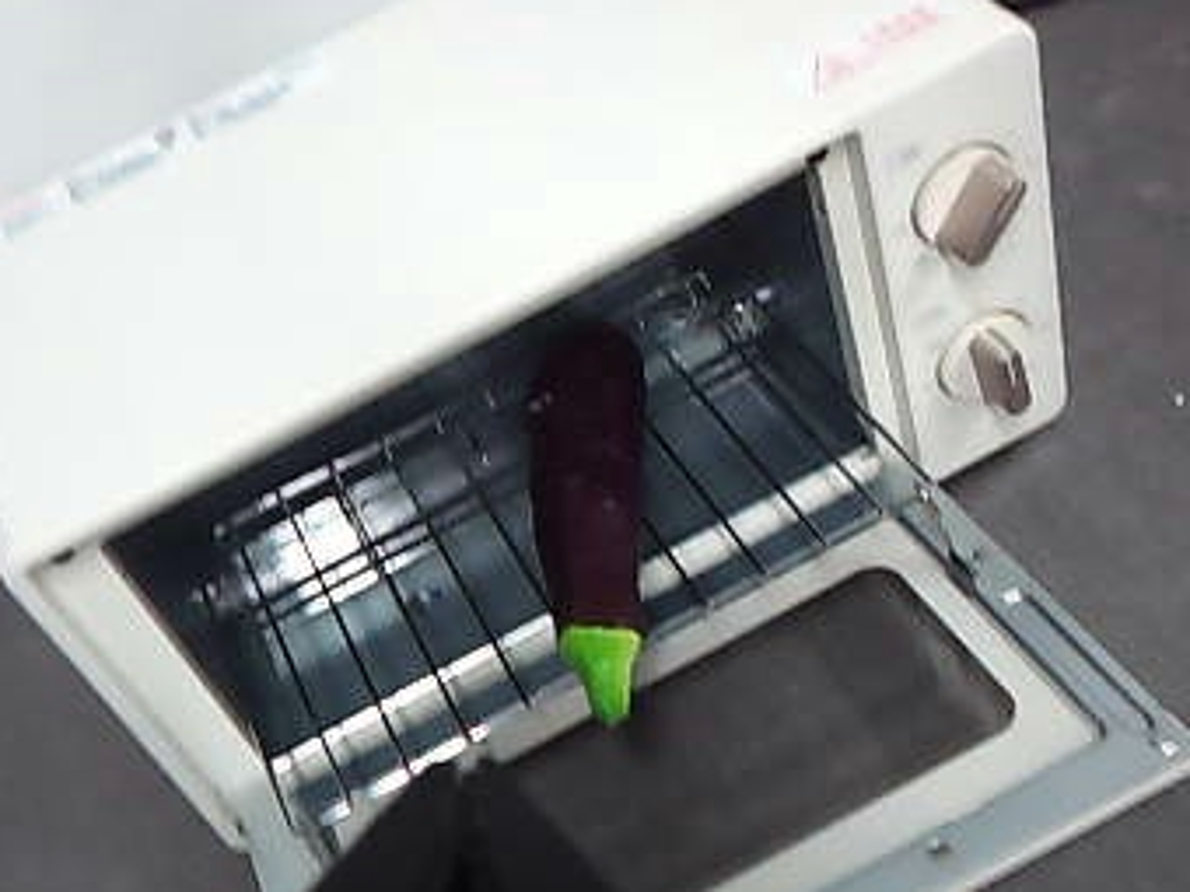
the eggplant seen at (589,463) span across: 3.7 centimeters
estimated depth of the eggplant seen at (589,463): 55.1 centimeters
